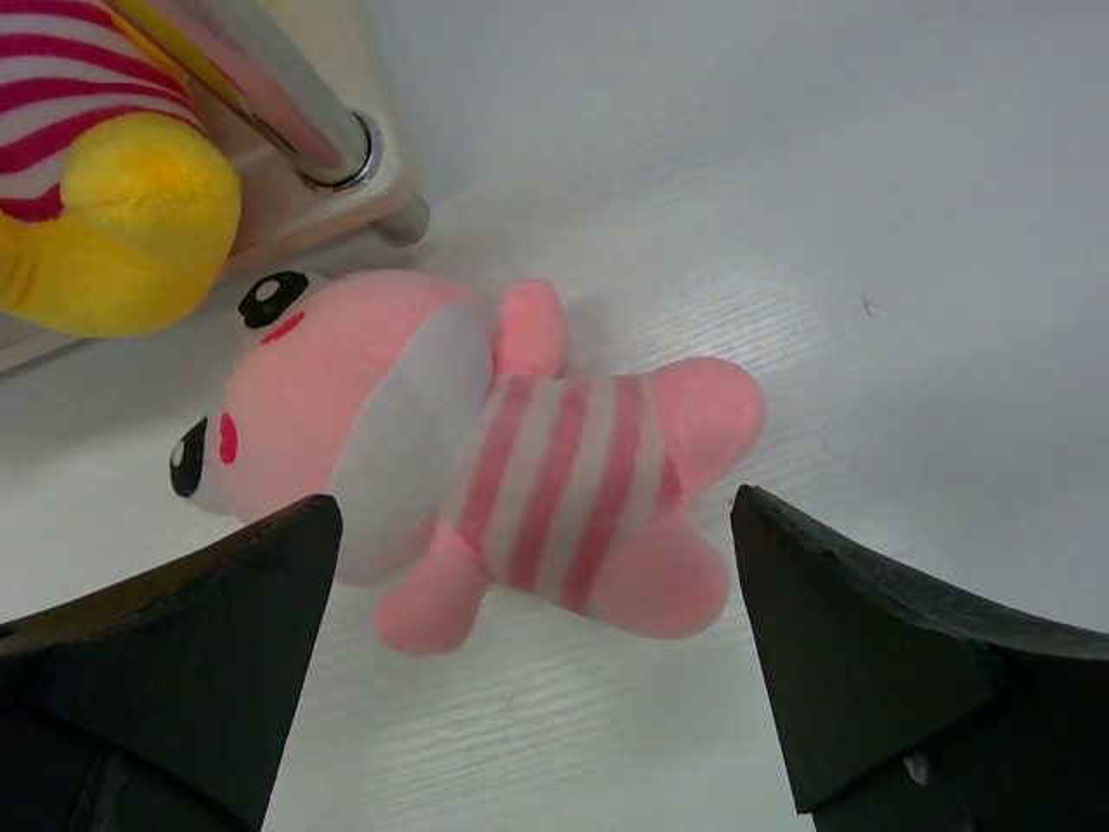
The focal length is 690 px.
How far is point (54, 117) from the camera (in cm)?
16.4
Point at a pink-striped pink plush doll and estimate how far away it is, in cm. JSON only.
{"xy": [479, 467], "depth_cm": 21.3}
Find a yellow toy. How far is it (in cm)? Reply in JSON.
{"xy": [122, 200], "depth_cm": 15.4}
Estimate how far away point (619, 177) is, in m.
0.285
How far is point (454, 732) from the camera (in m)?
0.279
